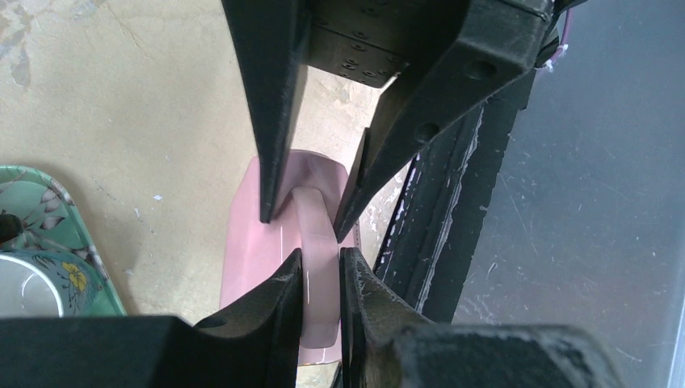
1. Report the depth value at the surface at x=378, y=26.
10.5cm.
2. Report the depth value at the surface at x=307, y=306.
12.8cm.
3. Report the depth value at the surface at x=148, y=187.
32.2cm.
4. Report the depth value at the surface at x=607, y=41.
51.5cm.
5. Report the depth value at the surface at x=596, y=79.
50.3cm.
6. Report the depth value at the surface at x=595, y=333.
47.5cm.
